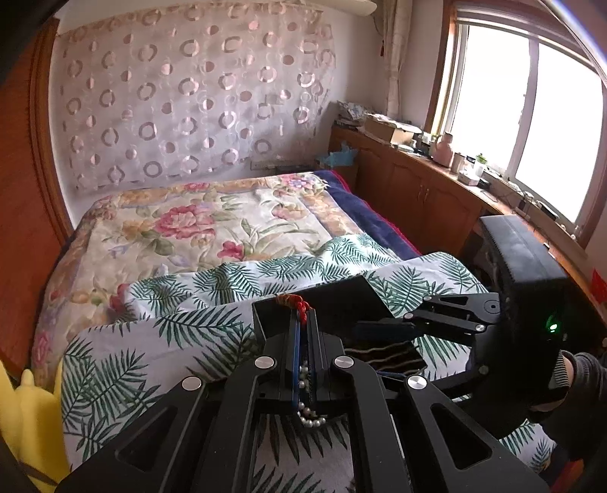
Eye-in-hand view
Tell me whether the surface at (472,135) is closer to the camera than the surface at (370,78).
Yes.
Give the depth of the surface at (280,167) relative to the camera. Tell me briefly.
The scene depth at the surface at (280,167) is 196.7 cm.
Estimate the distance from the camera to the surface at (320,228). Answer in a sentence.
The surface at (320,228) lies at roughly 93.6 cm from the camera.
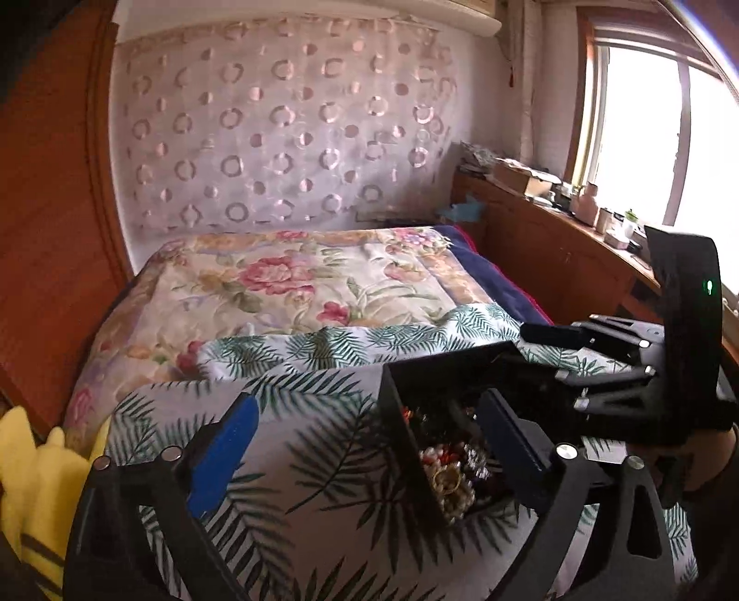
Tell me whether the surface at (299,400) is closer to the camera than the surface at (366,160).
Yes.
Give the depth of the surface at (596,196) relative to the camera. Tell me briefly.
The scene depth at the surface at (596,196) is 108.8 cm.
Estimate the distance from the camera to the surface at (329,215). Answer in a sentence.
The surface at (329,215) lies at roughly 190.1 cm from the camera.
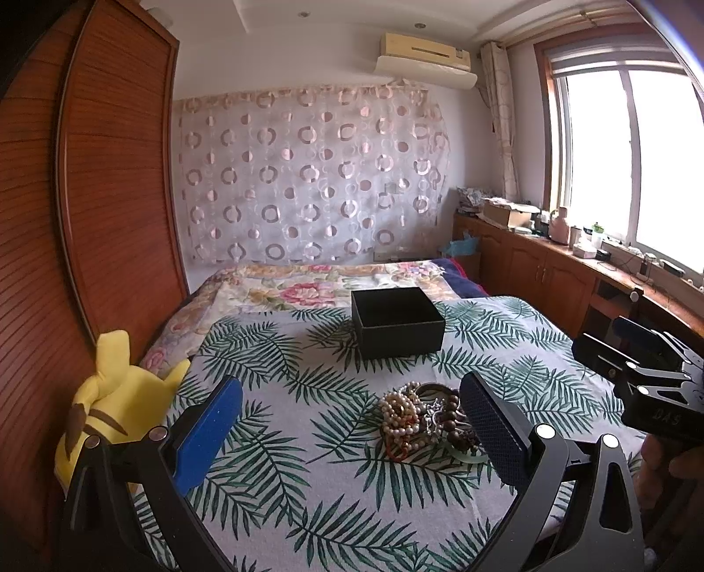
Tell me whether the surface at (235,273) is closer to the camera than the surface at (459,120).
Yes.
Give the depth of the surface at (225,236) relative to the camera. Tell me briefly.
The scene depth at the surface at (225,236) is 204.9 cm.
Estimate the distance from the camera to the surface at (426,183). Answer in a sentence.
The surface at (426,183) lies at roughly 210.9 cm from the camera.
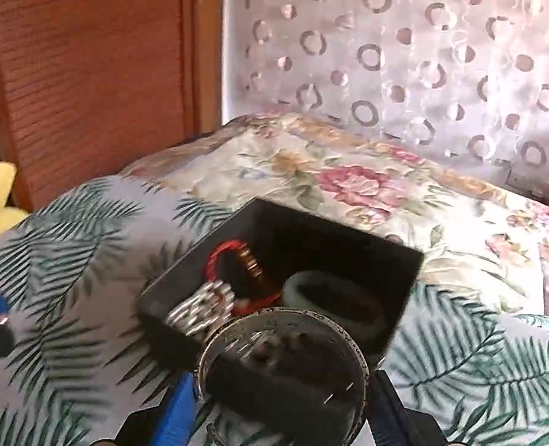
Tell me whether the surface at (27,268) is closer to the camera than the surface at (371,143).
Yes.
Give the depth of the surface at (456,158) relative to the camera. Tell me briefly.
The scene depth at the surface at (456,158) is 182.0 cm.
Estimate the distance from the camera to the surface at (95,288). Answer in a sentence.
The surface at (95,288) lies at roughly 27.1 cm from the camera.
